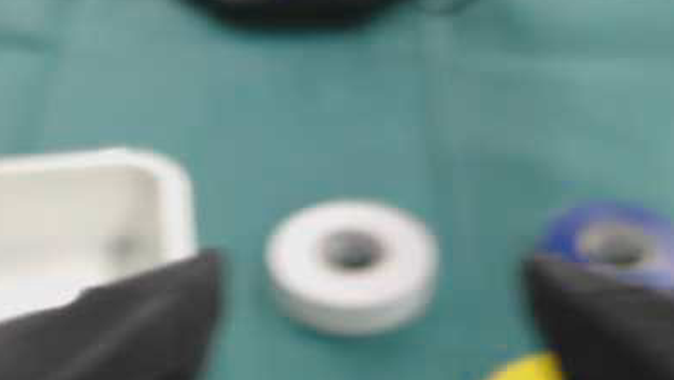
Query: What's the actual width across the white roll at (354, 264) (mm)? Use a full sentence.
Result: The white roll at (354, 264) is approximately 79 mm in width.
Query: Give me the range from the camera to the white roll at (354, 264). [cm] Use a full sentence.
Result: Along the camera's viewing axis, the white roll at (354, 264) is 53.6 cm out.
